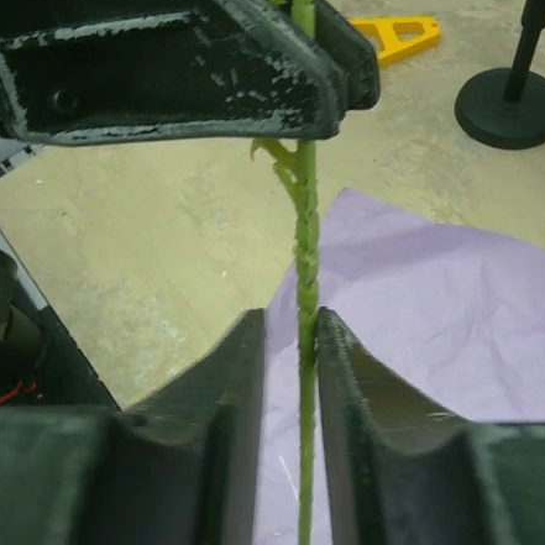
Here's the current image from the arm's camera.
The TCP must translate sideways to align with the paper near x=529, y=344, by 0.194m to the right.
In the pointing direction, the distance still to close between the jaws and the paper is 0.164m.
